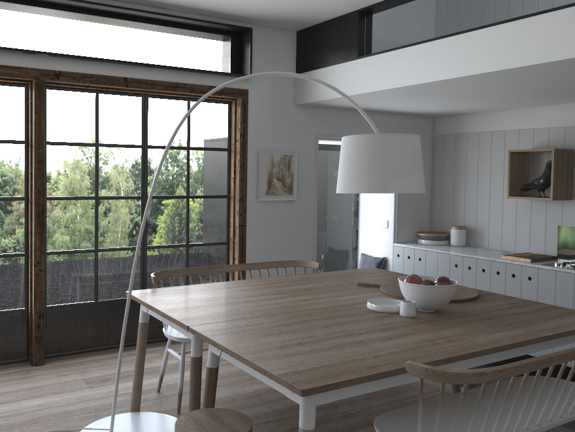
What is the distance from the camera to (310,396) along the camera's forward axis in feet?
6.91

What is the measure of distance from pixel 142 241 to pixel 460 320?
285 cm

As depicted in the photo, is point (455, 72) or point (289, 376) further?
point (455, 72)

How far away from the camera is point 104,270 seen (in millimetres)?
4735

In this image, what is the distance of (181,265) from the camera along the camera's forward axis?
512 centimetres

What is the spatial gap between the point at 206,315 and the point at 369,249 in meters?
3.95

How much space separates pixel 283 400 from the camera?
12.6 ft

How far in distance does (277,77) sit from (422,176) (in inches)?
111

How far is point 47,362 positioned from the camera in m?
4.44

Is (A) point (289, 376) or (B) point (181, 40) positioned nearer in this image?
(A) point (289, 376)

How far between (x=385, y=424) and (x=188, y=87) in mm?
3370

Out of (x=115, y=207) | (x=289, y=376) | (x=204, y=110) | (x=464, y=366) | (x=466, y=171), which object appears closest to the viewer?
(x=289, y=376)

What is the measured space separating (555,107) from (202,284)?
12.2 feet

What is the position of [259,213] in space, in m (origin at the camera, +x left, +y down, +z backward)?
(0.27, -0.02, -5.37)

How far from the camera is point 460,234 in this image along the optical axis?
6134 millimetres

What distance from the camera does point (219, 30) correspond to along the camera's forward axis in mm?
5133

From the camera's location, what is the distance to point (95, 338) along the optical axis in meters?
4.73

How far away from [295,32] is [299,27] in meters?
0.16

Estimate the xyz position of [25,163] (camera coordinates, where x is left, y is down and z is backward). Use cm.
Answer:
(201, -40, -432)

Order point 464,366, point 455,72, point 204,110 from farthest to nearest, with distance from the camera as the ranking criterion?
point 204,110 > point 455,72 > point 464,366

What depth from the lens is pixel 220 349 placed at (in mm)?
2491

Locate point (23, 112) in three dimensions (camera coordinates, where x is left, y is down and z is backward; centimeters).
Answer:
(202, -79, -429)
